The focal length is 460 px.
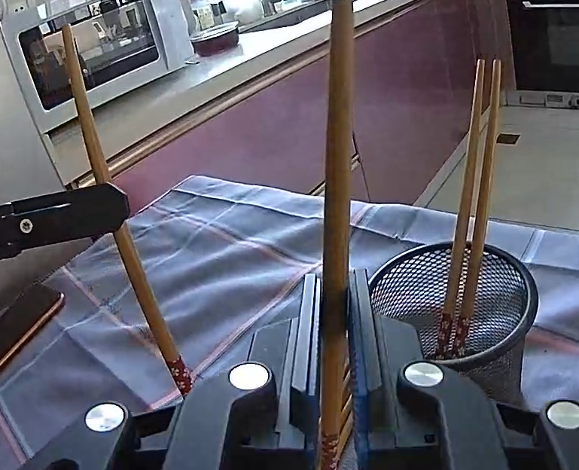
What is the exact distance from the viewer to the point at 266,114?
3.142ft

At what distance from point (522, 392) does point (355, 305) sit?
210 mm

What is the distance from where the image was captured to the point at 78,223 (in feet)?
0.521

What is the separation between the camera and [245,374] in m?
0.083

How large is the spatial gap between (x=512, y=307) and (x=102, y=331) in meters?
0.358

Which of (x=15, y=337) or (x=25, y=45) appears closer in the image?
(x=15, y=337)

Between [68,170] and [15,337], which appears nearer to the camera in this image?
[15,337]

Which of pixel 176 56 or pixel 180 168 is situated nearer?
pixel 180 168

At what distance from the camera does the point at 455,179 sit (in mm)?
1777

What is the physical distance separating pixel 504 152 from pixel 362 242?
5.604 ft

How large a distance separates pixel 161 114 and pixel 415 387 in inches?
30.59

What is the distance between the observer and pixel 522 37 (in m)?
1.925

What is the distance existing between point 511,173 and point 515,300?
170.8 cm

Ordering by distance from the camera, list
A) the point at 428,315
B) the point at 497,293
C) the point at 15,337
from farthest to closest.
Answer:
the point at 15,337
the point at 428,315
the point at 497,293

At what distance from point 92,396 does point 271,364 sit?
0.324 metres

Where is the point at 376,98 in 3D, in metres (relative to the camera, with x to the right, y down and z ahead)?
(0.249, -0.392, 1.277)

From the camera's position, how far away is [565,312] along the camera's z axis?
0.278 m

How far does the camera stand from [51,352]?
405 millimetres

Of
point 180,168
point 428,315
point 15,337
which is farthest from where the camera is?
point 180,168

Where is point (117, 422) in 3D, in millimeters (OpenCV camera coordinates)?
(-30, 33, 72)

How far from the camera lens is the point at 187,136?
81.6cm

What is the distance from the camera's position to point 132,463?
70 millimetres

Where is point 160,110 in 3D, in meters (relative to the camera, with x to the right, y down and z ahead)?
(-0.230, -0.214, 0.773)
